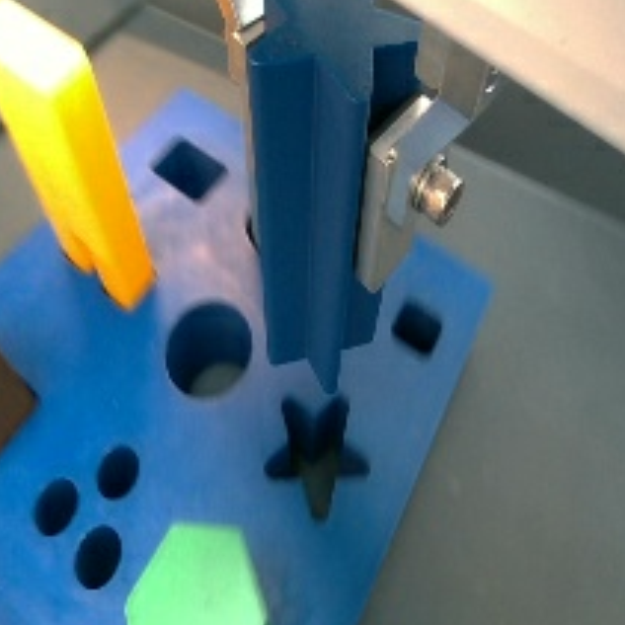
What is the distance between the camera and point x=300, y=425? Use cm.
Somewhere near 23 centimetres.
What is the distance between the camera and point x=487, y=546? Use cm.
Somewhere near 24 centimetres.
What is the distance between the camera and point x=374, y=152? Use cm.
Somewhere near 11 centimetres.
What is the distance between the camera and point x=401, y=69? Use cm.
Somewhere near 11 centimetres.
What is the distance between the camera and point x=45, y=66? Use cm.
Somewhere near 16 centimetres.
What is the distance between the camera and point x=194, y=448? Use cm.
Somewhere near 21 centimetres.
